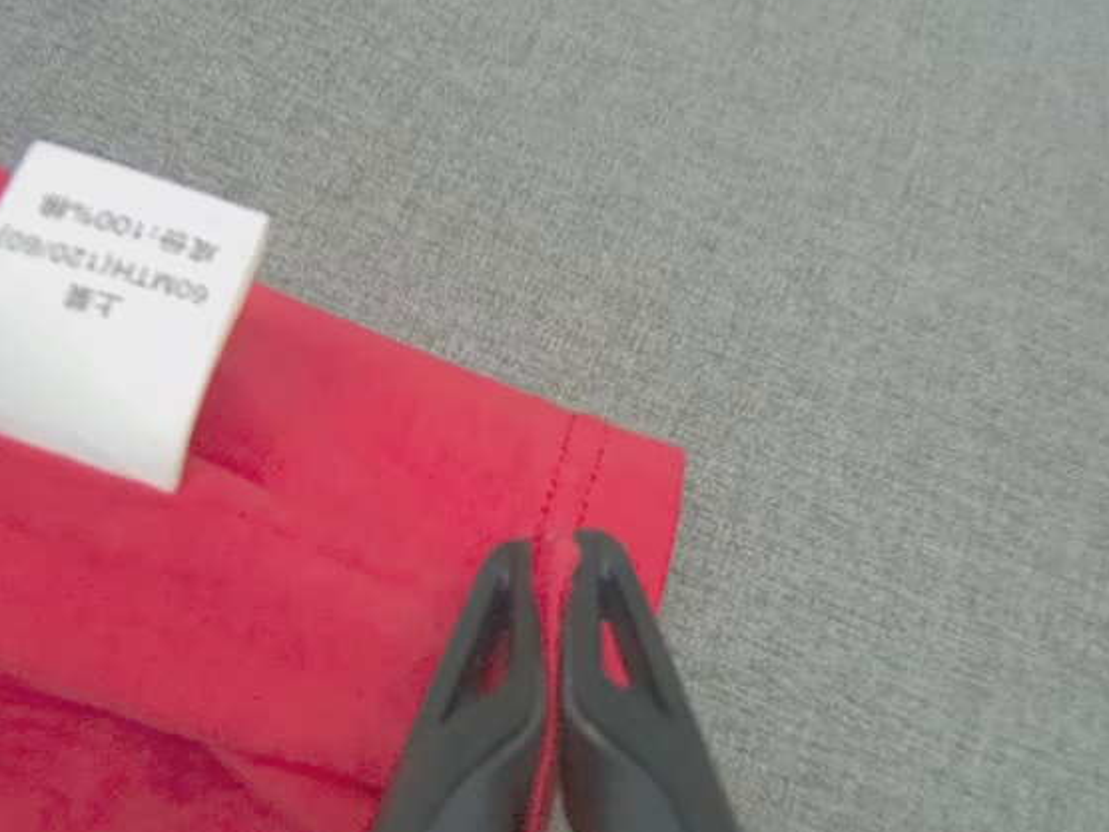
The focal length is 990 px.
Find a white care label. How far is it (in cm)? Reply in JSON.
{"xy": [110, 276], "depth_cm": 9.8}
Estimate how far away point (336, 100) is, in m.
0.167
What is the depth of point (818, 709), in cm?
14.2
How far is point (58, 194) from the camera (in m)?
0.097
